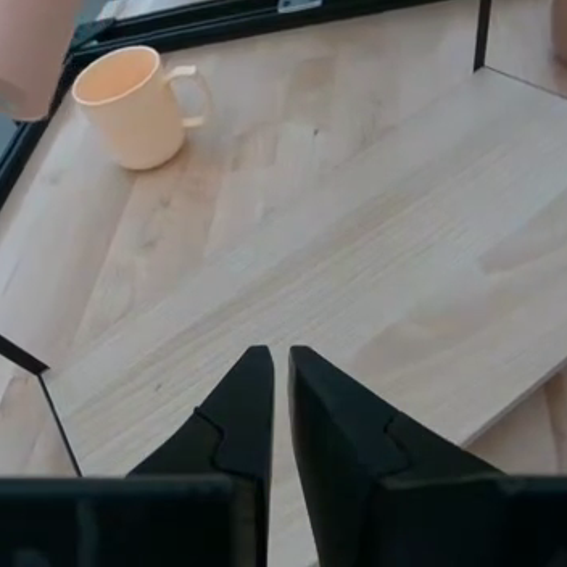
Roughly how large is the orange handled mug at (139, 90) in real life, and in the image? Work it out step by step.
Real size ≈ 10.8 cm
Edge pixels: (114, 51), (179, 149)
Size in the image = √((179 - 114)² + (149 - 51)²) = 118 px
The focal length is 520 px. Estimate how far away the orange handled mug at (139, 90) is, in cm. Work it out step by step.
Distance = focal length × real size / size in the image = 520 × 10.8 / 118 = 47.6 cm
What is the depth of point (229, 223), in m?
0.444
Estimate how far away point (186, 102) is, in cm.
54.4
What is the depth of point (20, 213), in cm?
53.9
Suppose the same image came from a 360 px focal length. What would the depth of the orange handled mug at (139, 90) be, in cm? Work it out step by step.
Distance = focal length × real size / size in the image = 360 × 10.8 / 118 = 32.9 cm
